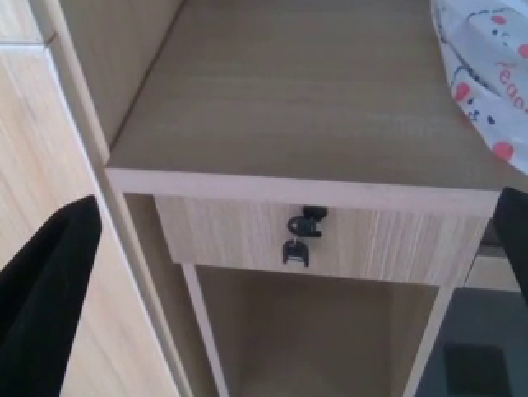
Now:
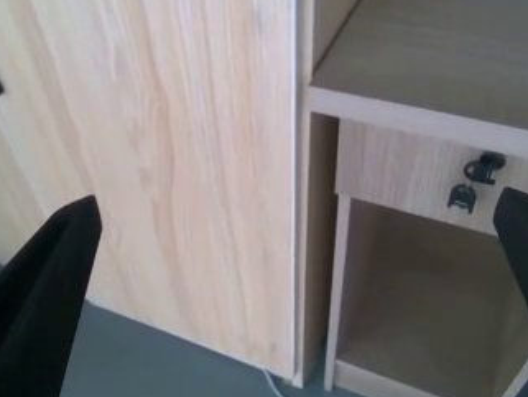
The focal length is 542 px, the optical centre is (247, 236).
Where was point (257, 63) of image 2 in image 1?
[43, 151]
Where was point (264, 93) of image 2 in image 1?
[61, 179]
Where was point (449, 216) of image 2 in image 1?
[291, 268]
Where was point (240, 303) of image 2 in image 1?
[115, 380]
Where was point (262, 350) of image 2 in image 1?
out of view
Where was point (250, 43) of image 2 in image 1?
[28, 132]
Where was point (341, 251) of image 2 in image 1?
[201, 312]
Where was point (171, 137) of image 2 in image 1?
out of view
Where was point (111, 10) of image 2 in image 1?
out of view
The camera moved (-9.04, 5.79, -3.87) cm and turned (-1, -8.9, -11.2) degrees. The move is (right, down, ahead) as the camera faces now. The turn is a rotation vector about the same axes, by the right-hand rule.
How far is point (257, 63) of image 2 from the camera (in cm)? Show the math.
Same point in image 1: (43, 151)
Lens distortion: small
Corrected for the turn = (43, 151) rotated by (1, 8.9, 11.2) degrees = (154, 116)
Parallax in x = 154 - 257 = -103 px
Pixels from centre = 154 - 247 = -93 px
Depth = (focal length * move right - pixels from centre * move ahead) / parallax = (542 * (-9.04) - (-93) * (-3.87)) / (-103) = (-4899.68 - 359.91) / (-103) = -5259.59 / (-103) = 51.1 cm
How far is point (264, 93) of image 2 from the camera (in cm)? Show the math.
Same point in image 1: (61, 179)
Lens distortion: small
Corrected for the turn = (61, 179) rotated by (1, 8.9, 11.2) degrees = (165, 146)
Parallax in x = 165 - 264 = -99 px
Pixels from centre = 165 - 247 = -82 px
Depth = (focal length * move right - pixels from centre * move ahead) / parallax = (542 * (-9.04) - (-82) * (-3.87)) / (-99) = (-4899.68 - 317.34) / (-99) = -5217.02 / (-99) = 52.7 cm
